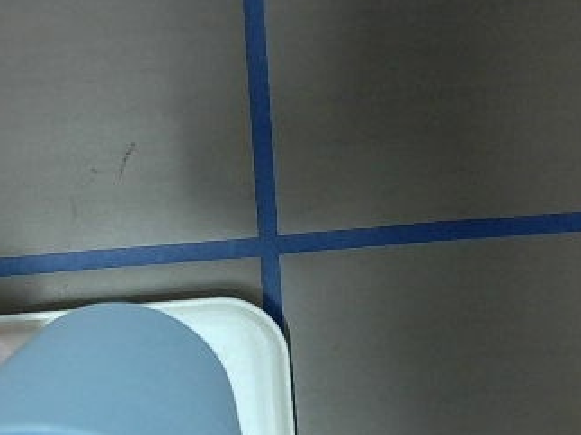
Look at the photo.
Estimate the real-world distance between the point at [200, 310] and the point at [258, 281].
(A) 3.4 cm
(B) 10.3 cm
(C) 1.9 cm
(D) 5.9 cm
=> (A)
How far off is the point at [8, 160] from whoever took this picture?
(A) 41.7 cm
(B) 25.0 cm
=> (A)
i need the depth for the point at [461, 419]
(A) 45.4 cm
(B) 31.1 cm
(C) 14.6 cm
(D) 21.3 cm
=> (A)
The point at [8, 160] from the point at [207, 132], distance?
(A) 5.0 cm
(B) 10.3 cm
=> (B)
